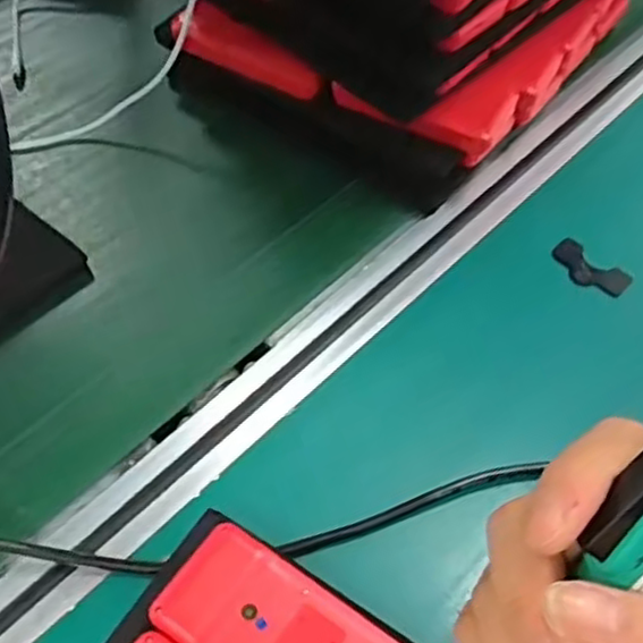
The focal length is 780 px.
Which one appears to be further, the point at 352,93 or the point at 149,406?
the point at 352,93

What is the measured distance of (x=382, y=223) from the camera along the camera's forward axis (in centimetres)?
59.3

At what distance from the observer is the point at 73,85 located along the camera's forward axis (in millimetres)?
660

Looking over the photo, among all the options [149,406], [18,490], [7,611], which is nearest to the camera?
[7,611]

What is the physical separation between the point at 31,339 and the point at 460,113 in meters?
0.325

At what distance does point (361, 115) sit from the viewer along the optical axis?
0.582 metres

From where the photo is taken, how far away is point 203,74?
643 mm

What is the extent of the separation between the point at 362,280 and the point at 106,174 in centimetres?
20.6

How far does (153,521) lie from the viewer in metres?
0.414

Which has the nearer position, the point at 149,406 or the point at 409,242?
the point at 149,406

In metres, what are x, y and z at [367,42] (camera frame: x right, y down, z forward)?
(0.030, -0.176, 0.548)

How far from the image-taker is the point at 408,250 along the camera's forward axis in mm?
550

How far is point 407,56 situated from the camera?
535mm

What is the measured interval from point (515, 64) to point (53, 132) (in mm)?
344

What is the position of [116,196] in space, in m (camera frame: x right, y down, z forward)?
(-0.145, -0.084, 0.576)

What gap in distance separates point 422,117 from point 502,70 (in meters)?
0.080

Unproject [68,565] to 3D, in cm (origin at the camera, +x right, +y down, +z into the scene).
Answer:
(-13.2, 12.7, 39.0)

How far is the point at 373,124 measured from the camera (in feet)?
1.901

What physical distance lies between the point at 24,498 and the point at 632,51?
0.644 metres

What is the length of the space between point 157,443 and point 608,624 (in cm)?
32.6

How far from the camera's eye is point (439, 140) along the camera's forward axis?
568mm

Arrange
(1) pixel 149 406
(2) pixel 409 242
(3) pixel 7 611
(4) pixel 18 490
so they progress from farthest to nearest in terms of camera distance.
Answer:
(2) pixel 409 242 → (1) pixel 149 406 → (4) pixel 18 490 → (3) pixel 7 611

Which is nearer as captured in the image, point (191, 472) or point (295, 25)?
point (191, 472)
